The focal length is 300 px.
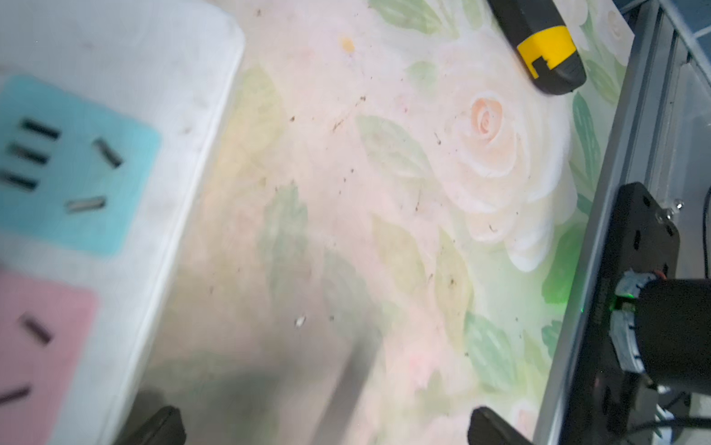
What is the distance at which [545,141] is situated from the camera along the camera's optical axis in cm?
21.7

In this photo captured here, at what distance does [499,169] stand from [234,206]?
15.3 cm

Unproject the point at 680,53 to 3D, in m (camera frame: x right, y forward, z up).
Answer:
(0.317, 0.341, 0.155)

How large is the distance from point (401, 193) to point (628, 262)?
181 mm

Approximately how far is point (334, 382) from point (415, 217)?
80 mm

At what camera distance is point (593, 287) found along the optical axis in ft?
0.716

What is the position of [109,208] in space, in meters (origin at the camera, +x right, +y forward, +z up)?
(-0.061, 0.070, 0.003)

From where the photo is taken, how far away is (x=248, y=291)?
10.8cm

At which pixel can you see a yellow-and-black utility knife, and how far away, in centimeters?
(523, 14), 20.3 centimeters

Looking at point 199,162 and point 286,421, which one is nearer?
point 199,162

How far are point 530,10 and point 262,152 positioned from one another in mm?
191

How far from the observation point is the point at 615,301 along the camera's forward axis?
8.16 inches

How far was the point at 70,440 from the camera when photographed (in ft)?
0.191

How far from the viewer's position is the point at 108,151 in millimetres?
72

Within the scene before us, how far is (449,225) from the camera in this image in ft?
0.536

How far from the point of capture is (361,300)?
13.1cm

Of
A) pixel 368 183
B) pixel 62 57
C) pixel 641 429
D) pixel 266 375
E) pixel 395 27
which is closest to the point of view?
pixel 62 57

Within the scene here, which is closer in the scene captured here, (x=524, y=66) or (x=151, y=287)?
(x=151, y=287)
